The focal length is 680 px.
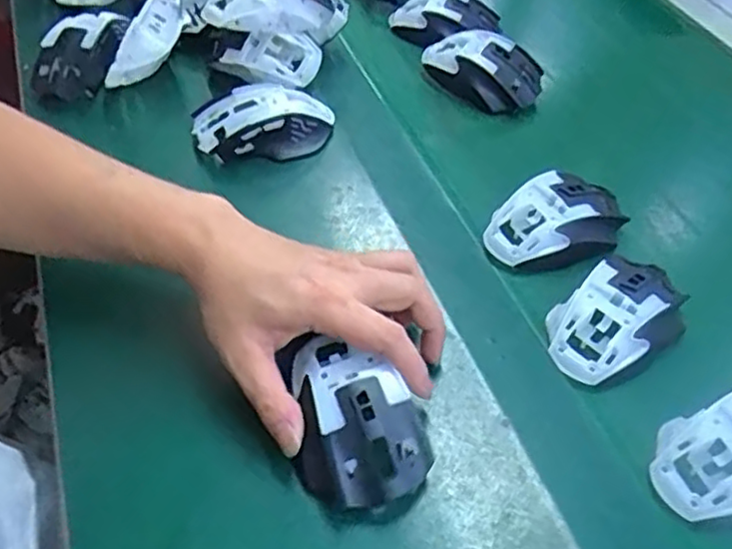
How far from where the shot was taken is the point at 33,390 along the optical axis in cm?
111.1

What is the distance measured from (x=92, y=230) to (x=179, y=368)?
99mm

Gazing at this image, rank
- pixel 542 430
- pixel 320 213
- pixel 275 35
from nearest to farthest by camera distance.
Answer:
pixel 542 430 → pixel 320 213 → pixel 275 35

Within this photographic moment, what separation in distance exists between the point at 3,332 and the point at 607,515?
109.3 centimetres

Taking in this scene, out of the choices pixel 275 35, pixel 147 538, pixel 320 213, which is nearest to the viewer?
pixel 147 538

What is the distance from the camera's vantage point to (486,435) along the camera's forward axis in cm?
40.2

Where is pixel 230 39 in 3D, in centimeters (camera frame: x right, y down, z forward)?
(-11.8, -20.6, 59.8)

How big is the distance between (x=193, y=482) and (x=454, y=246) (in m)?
0.244

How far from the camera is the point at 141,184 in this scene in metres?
0.419

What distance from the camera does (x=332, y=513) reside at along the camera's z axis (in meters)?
0.369

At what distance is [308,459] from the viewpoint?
0.372m

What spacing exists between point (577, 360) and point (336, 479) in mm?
177

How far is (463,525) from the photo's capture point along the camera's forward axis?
0.365 meters

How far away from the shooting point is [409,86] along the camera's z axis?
65.8 cm

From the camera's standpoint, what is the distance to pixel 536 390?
1.394 feet

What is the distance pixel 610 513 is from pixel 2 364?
1069mm

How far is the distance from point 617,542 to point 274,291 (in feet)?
0.766

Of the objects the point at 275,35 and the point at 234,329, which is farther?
the point at 275,35

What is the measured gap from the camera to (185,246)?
40.2cm

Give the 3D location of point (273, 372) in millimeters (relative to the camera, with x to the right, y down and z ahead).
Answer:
(-53, 56, 390)

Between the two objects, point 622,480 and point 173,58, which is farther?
point 173,58

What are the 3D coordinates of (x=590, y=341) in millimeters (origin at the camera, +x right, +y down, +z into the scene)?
(148, 44, 437)
